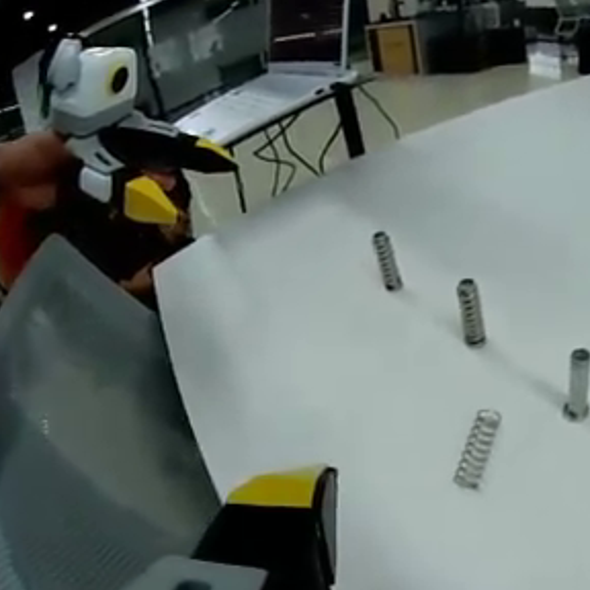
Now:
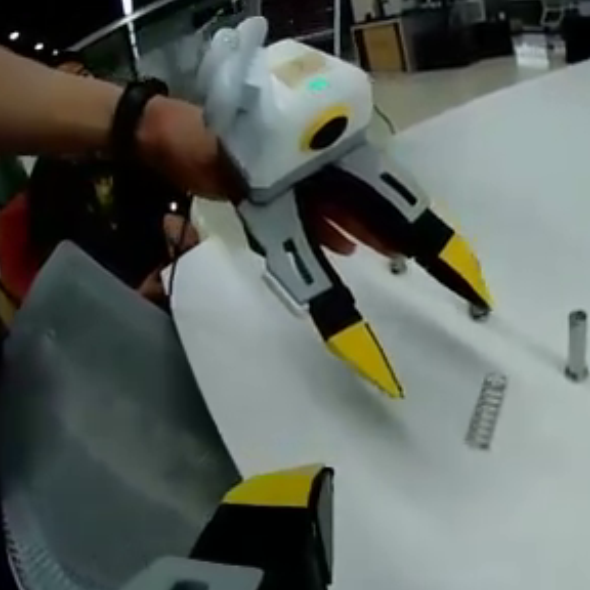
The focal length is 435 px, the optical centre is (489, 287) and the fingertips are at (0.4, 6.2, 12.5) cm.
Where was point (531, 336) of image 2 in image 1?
[530, 370]
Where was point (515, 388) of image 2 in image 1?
[509, 425]
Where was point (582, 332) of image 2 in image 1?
[585, 372]
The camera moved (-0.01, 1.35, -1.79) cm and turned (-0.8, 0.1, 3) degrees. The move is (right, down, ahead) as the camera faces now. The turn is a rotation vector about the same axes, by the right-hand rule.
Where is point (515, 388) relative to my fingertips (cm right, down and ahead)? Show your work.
Same point in image 1: (509, 425)
Lens distortion: too large to triangulate
Depth ≈ 29.9 cm
Right of the camera ≈ 1.8 cm
Down from the camera ≈ 7.1 cm
Offset = (right, down, depth) - fingertips = (1.8, 7.1, 29.9) - (0.4, 6.2, 12.5) = (1.4, 0.9, 17.4) cm
Would closing now pinch that exact spot? no
